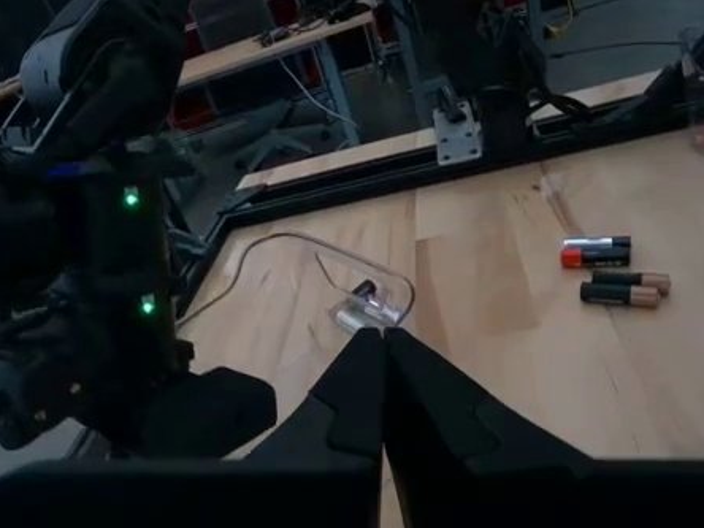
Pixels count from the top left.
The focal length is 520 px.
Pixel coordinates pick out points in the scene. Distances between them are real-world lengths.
dist the spot at pixel (x=673, y=419) to the spot at pixel (x=552, y=140)? Reply in plain English.
Looks like 367 mm.
How far away from the viewer does the spot at pixel (x=673, y=419) sit? Reply in plain English.
Its depth is about 296 mm.
what depth is the spot at pixel (x=3, y=38) at
Reply in plain English.
The camera is 3607 mm from the spot at pixel (x=3, y=38).
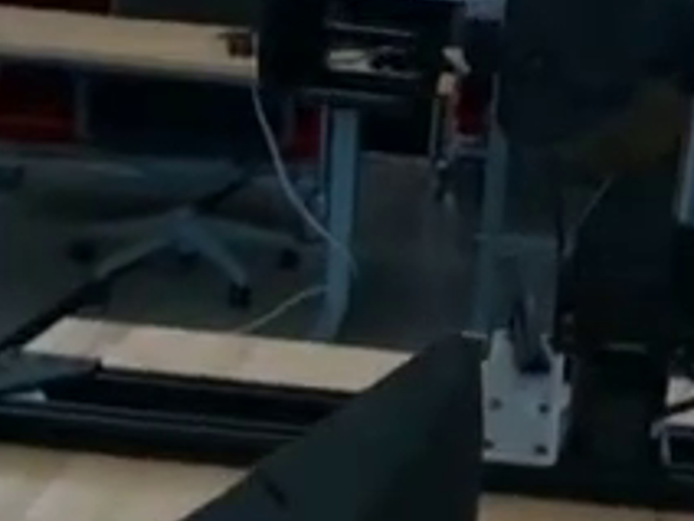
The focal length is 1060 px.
dist the spot at pixel (x=201, y=283) to the spot at pixel (x=139, y=122)? Reply in plain English.
Looks like 534 mm.
How far away from the viewer does the spot at pixel (x=139, y=122) sit? Reply in plain English.
Its depth is about 3391 mm.
what depth is the spot at pixel (x=37, y=263) at
Reply in plain English.
The camera is 3397 mm from the spot at pixel (x=37, y=263).
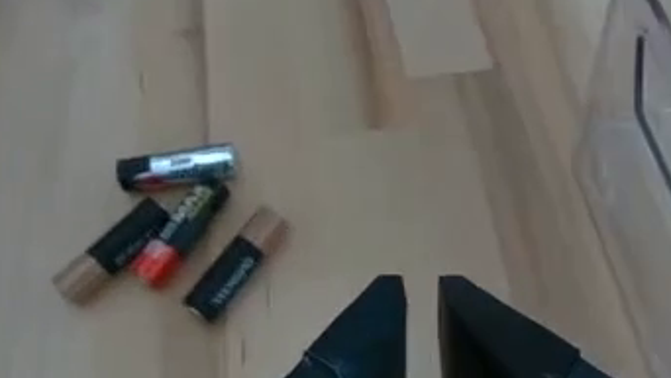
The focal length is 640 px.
dist the spot at pixel (x=79, y=32) to the spot at pixel (x=583, y=153)? Reply in plain English.
Looks like 250 mm.
How far away from the viewer does the spot at pixel (x=620, y=302) sit? Reply in plain English.
Its depth is about 232 mm.
what depth is the spot at pixel (x=244, y=234) at
Reply in plain English.
The camera is 245 mm from the spot at pixel (x=244, y=234).
